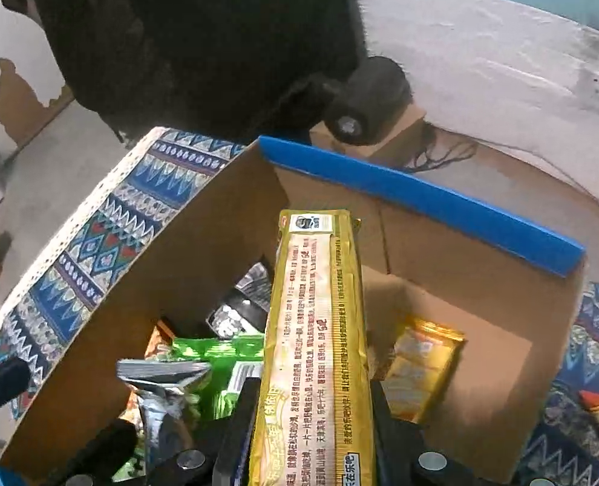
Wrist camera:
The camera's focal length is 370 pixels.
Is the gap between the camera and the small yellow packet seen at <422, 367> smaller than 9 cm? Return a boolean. False
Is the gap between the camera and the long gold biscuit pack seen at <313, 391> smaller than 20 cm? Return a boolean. True
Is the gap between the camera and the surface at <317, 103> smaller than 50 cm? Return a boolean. False
